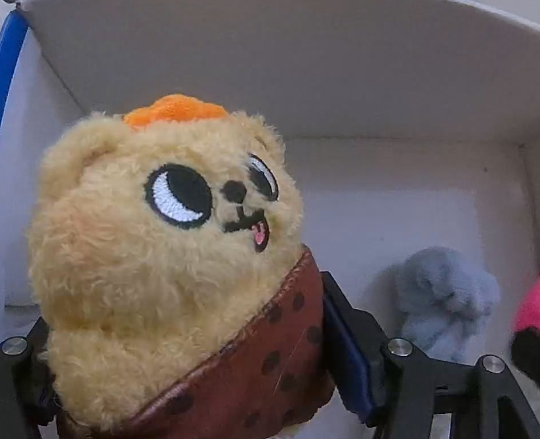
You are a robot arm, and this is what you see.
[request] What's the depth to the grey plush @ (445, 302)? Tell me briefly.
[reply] 17.1 cm, roughly.
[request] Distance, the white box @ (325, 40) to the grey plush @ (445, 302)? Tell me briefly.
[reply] ~14.4 cm
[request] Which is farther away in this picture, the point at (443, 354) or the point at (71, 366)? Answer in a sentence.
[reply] The point at (443, 354) is further.
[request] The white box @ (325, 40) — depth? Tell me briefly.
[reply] About 13.4 cm.
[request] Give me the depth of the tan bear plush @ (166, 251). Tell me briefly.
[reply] Close to 6.4 cm.
